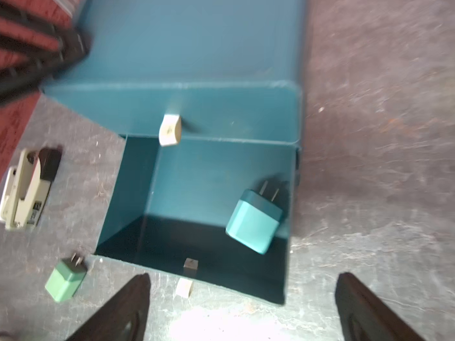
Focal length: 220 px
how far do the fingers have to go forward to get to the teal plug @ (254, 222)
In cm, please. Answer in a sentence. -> For the fingertips to be even with the teal plug @ (254, 222), the arm must advance 10.3 centimetres.
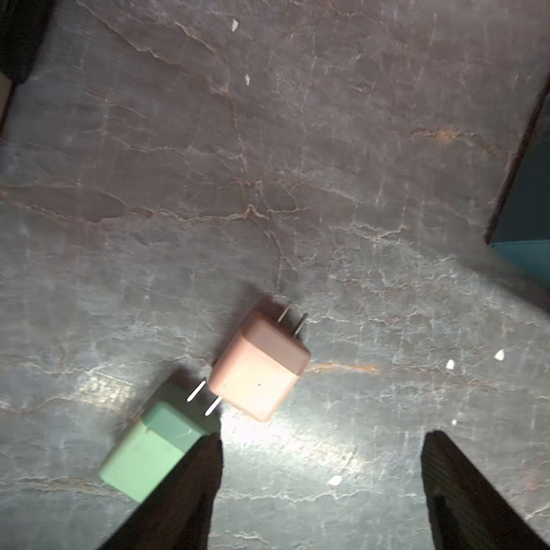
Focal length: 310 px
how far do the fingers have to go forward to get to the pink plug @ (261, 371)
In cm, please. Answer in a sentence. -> For the fingertips to be even with the pink plug @ (261, 371), the arm must advance 6.8 centimetres.
